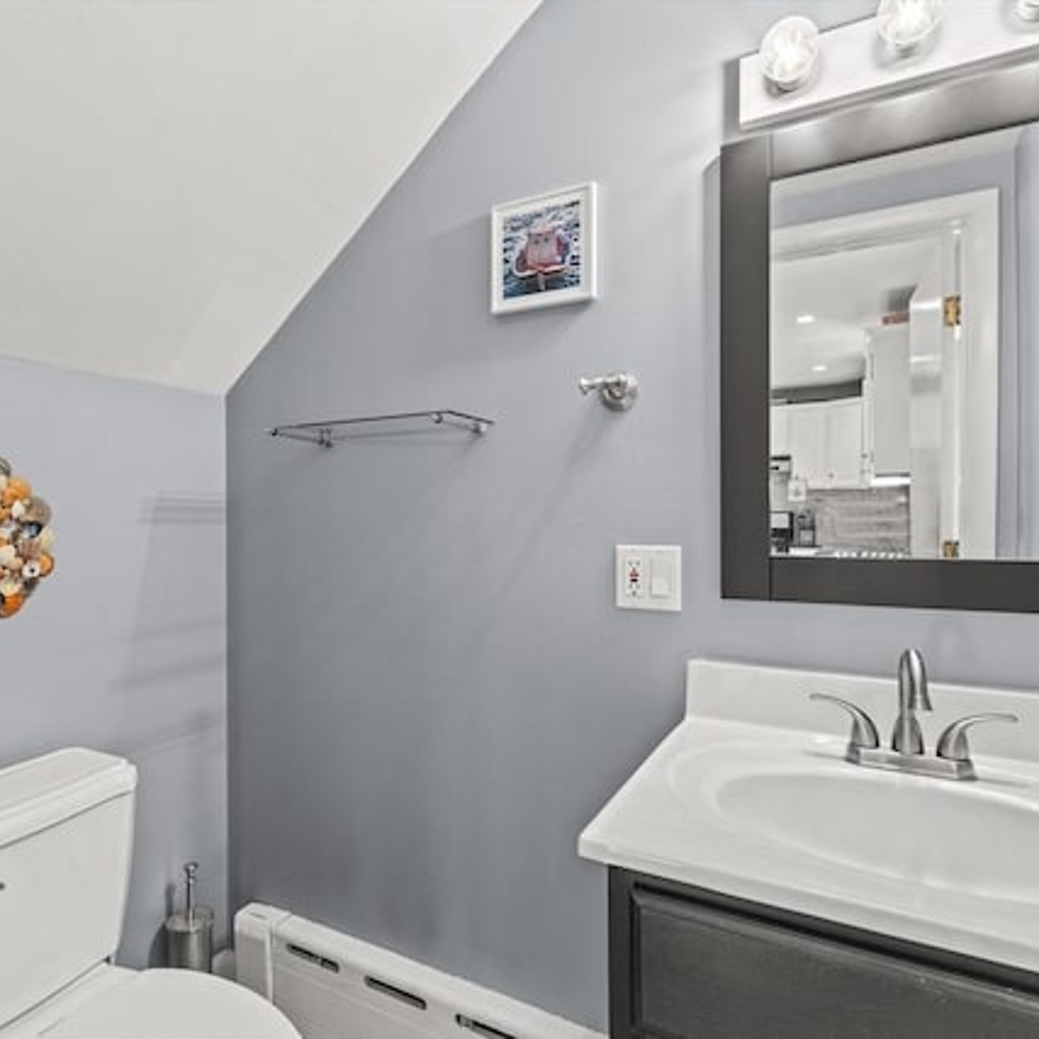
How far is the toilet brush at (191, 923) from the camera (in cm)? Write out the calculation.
Opposite edges: (188, 861), (188, 970)
True size across the line of sight ≈ 24.9 cm
Apparent size = 970 − 861 = 109 px
Focal length ≈ 770 px
Depth = focal length × true size ÷ apparent size = 770 × 24.9 ÷ 109 = 175.9 cm
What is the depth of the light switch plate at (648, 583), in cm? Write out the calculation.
Opposite edges: (614, 578), (682, 578)
True size across the line of sight ≈ 12.0 cm
Apparent size = 682 − 614 = 68 px
Depth = focal length × true size ÷ apparent size = 770 × 12.0 ÷ 68 = 135.9 cm
